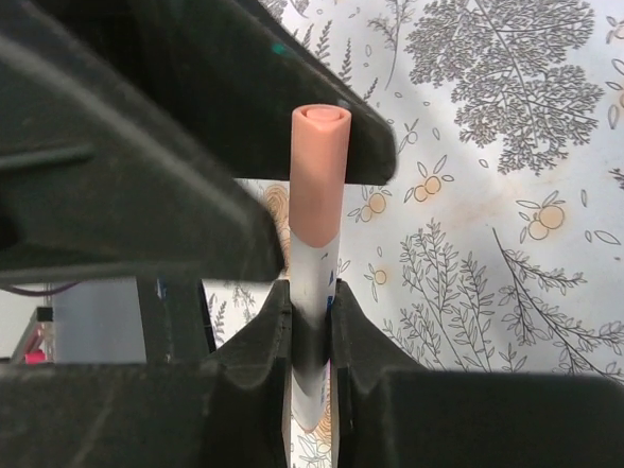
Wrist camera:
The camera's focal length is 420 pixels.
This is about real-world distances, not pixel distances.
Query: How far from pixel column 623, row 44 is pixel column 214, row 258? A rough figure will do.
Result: Roughly 186 mm.
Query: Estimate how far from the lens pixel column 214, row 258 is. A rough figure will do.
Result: It's roughly 66 mm from the lens.
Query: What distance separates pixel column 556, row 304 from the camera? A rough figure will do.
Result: That's 169 mm.
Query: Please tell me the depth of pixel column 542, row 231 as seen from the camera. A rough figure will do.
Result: About 176 mm.
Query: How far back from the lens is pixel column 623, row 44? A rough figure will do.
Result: Roughly 162 mm.
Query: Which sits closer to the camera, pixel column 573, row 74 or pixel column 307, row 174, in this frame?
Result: I'd say pixel column 307, row 174.
